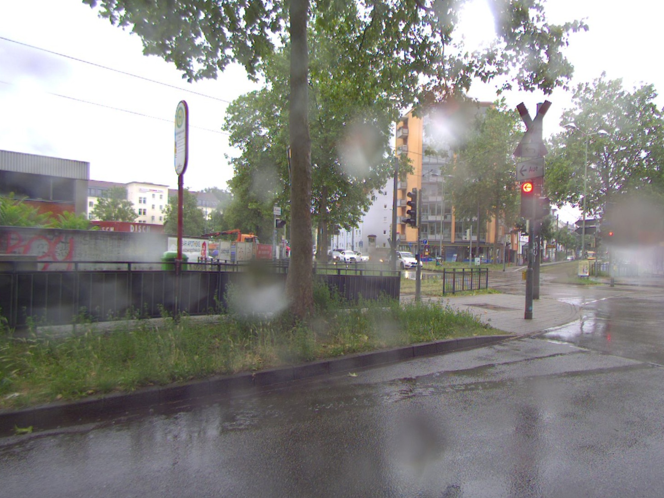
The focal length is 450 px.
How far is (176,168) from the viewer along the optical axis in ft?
24.8

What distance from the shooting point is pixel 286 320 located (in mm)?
6815

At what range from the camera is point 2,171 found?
19565mm

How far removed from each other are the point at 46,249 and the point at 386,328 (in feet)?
44.1

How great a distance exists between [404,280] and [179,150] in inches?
575

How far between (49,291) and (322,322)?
150 inches

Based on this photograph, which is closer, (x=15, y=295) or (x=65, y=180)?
(x=15, y=295)

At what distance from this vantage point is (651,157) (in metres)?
35.3

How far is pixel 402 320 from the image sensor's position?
7.99m

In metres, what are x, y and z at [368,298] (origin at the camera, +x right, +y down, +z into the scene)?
(0.71, 0.92, 8.57)

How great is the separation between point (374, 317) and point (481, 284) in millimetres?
11469

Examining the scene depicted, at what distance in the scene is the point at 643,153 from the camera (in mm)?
34865

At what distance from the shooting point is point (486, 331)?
311 inches

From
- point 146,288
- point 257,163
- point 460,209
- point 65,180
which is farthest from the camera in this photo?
point 460,209

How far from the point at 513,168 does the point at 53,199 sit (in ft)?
64.3

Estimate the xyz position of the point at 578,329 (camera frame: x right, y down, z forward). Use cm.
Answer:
(1440, 447, 2538)

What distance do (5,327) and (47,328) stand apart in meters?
0.76

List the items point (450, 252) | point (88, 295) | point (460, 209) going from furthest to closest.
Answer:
point (450, 252)
point (460, 209)
point (88, 295)

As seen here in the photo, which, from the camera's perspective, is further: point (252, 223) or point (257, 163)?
point (252, 223)

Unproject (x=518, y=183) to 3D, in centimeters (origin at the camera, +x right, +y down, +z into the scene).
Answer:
(450, -152, 1061)

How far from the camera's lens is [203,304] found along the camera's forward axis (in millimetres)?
7781

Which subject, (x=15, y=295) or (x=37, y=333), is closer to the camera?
(x=37, y=333)

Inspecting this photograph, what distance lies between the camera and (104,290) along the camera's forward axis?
22.4ft
